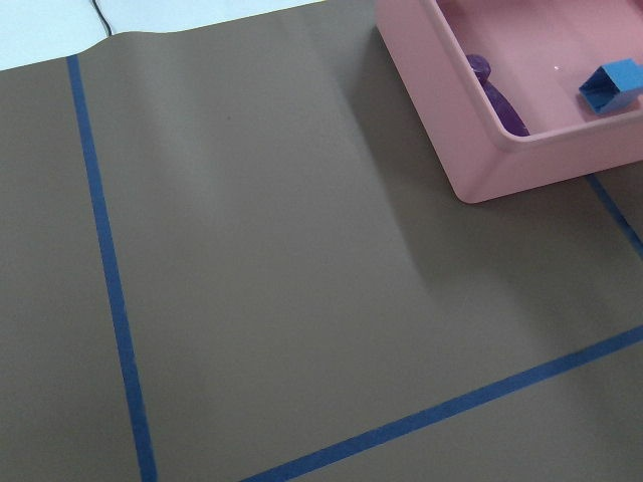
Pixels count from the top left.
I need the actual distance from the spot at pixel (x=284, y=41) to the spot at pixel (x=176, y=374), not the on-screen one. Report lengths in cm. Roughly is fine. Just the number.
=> 32
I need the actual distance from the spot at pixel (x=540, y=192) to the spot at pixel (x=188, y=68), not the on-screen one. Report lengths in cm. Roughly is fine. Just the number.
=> 33
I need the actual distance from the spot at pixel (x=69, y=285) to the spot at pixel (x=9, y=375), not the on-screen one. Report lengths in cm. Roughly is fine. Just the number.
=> 7
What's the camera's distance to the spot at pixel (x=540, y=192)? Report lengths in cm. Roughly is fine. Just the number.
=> 39
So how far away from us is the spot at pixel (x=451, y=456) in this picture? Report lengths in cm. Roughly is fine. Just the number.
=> 31
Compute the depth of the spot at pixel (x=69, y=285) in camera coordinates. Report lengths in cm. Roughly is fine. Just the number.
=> 34
